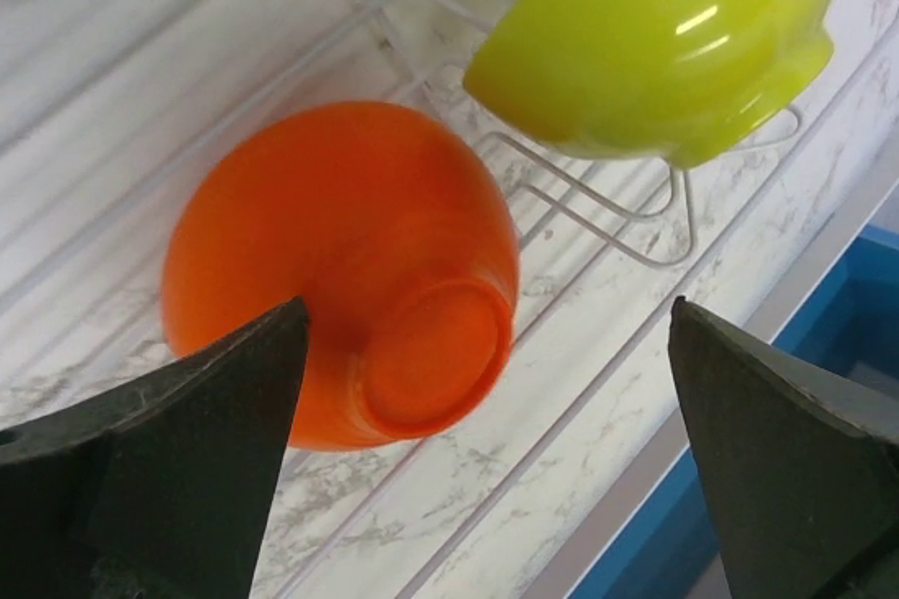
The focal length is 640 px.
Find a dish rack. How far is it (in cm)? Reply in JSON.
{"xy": [49, 349], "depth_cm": 18.4}
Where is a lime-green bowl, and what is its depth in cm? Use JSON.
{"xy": [668, 30], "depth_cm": 13.8}
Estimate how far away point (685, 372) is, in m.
0.135
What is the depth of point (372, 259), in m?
0.153
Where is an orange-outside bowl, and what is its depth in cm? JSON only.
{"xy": [356, 208], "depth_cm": 15.6}
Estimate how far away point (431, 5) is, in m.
0.219
